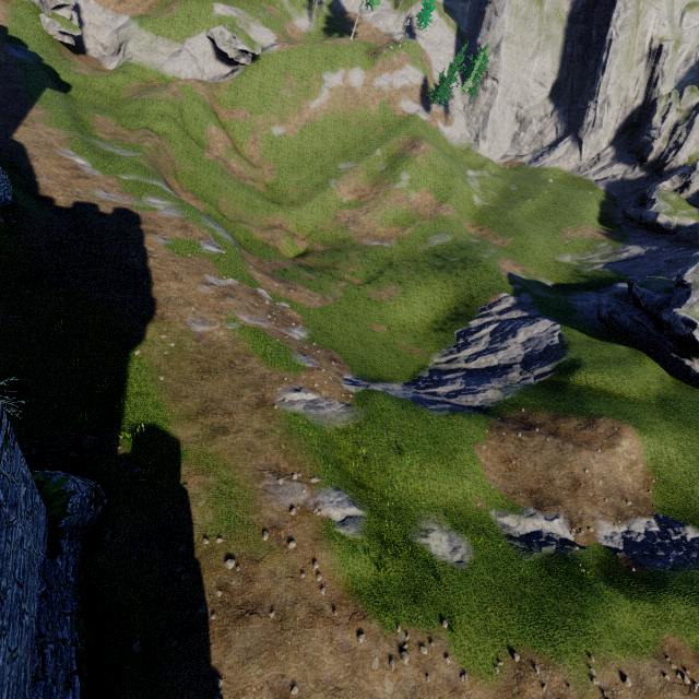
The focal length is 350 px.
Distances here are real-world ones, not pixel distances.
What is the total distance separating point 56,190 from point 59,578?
28.2 m

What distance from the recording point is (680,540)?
18297 millimetres

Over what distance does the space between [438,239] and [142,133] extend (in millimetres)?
37798

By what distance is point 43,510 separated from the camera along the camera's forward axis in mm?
9148

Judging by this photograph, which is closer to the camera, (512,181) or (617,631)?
(617,631)

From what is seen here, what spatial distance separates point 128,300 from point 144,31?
51.5m

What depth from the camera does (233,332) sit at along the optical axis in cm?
2272

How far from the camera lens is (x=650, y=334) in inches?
1150

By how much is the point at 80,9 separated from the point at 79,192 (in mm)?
42866

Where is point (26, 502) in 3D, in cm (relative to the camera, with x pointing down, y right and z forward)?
(337, -708, 766)

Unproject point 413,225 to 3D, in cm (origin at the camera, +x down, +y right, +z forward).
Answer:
(-1792, 924, 5053)

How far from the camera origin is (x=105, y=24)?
48.6 meters

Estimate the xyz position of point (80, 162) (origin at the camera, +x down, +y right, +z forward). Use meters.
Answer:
(-15.89, -22.84, 29.66)

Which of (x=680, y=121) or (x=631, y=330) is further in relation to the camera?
(x=680, y=121)

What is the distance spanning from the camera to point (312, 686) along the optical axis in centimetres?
1079

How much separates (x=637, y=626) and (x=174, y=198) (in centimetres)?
4139

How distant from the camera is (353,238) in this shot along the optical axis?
47719 mm

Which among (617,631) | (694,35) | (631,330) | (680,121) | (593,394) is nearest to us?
(617,631)

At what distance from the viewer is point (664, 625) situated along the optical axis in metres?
14.7

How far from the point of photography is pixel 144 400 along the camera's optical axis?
55.0ft

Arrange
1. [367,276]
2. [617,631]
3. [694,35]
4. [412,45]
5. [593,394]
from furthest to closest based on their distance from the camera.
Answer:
1. [694,35]
2. [412,45]
3. [367,276]
4. [593,394]
5. [617,631]

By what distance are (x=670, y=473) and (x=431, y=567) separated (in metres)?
17.2

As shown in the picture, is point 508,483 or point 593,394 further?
point 593,394
